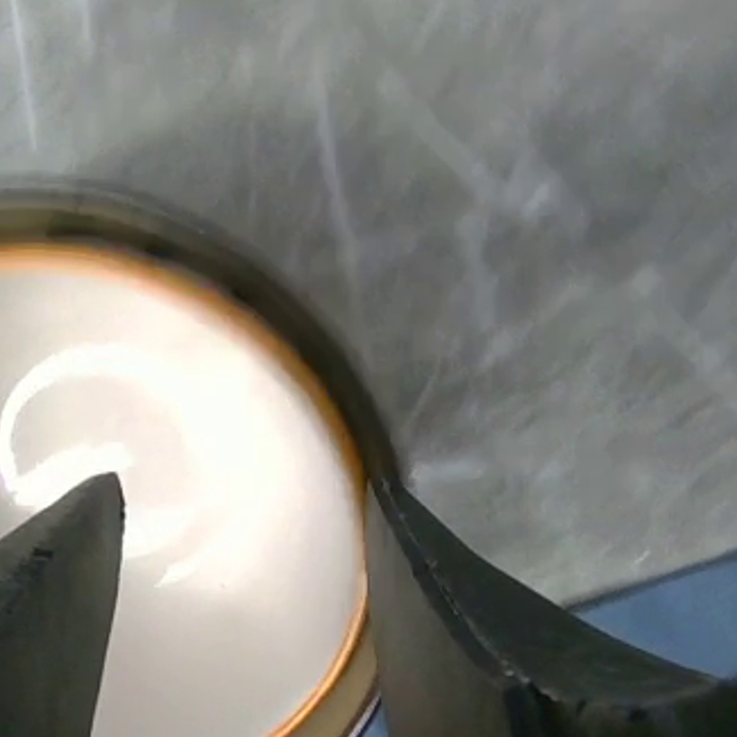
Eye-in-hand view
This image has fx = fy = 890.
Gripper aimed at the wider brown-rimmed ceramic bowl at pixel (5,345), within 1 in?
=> no
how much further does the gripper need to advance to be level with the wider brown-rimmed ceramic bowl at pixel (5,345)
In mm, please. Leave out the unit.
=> 30
